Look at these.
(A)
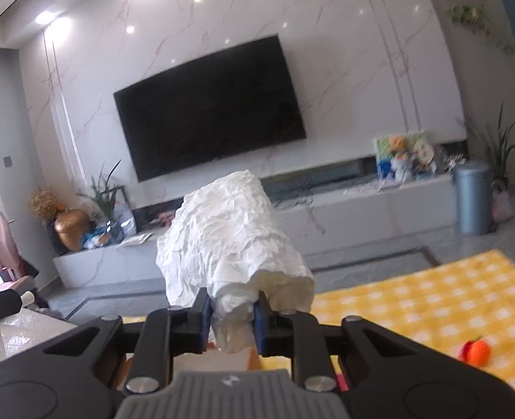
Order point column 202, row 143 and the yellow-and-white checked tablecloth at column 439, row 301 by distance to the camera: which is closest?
The yellow-and-white checked tablecloth at column 439, row 301.
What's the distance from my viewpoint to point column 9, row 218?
About 1.8 meters.
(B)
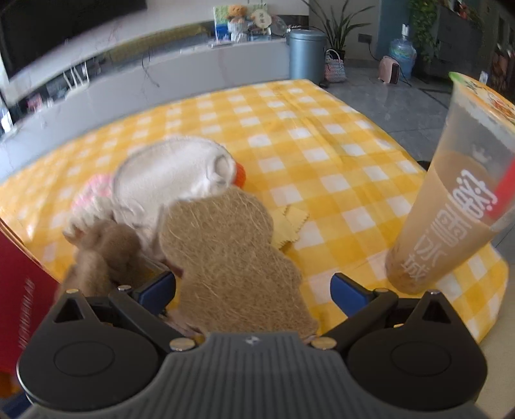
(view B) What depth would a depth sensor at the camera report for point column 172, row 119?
It's 0.4 meters away.
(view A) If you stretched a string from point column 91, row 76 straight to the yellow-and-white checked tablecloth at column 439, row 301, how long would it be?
approx 2.4 meters
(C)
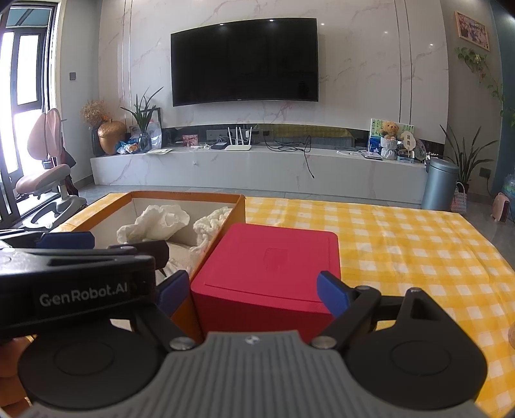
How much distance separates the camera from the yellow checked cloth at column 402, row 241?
0.4 meters or so.
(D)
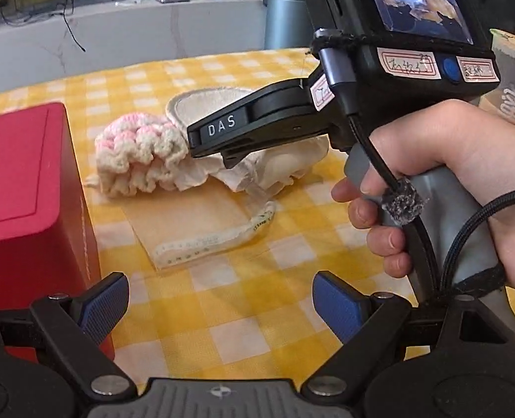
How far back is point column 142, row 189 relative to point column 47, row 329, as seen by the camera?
Around 0.2 meters, I think.
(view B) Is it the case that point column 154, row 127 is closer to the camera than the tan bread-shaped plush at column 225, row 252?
no
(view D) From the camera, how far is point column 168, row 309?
It's 0.2 meters away.
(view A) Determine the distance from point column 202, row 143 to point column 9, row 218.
Close to 1.7 meters.
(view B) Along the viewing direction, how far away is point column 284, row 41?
About 1.2 meters from the camera.
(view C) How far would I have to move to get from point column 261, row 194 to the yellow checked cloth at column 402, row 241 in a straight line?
Best guess: 1.3 meters.
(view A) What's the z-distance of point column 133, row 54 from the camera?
It's roughly 1.8 meters from the lens.
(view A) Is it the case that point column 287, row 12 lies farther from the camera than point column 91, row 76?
no
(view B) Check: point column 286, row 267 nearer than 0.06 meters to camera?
no
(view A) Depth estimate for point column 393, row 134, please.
Roughly 1.7 meters from the viewpoint.
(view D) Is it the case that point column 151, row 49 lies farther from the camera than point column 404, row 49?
yes
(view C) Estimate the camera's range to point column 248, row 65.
It's roughly 1.5 meters from the lens.
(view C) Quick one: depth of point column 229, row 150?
Roughly 1.7 meters from the viewpoint.
